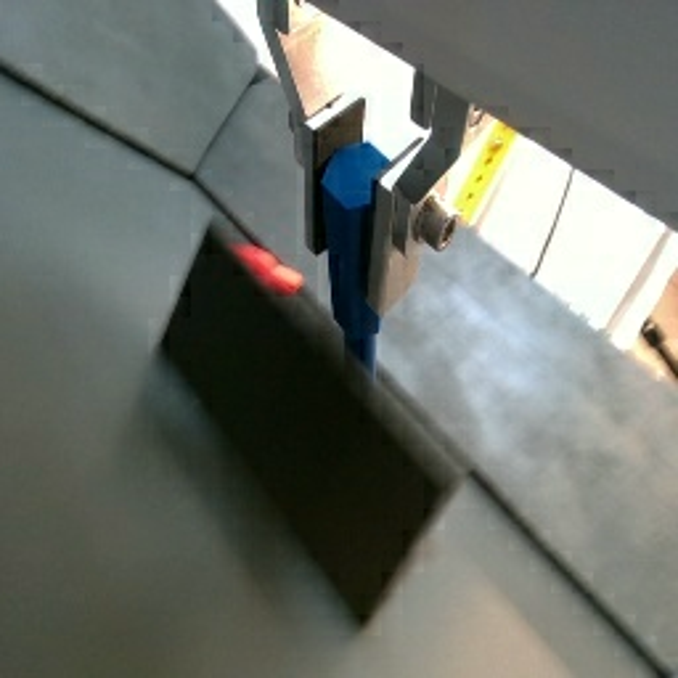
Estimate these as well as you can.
The camera is separated from point 266,120 by 550 millimetres.
The depth at point 192,218 is 375 millimetres.
Point 279,523 sits 144 millimetres from the camera.
Point 523,599 is at a depth of 228 millimetres.
Comparing point 462,176 and point 54,274, the more distant object is point 462,176.
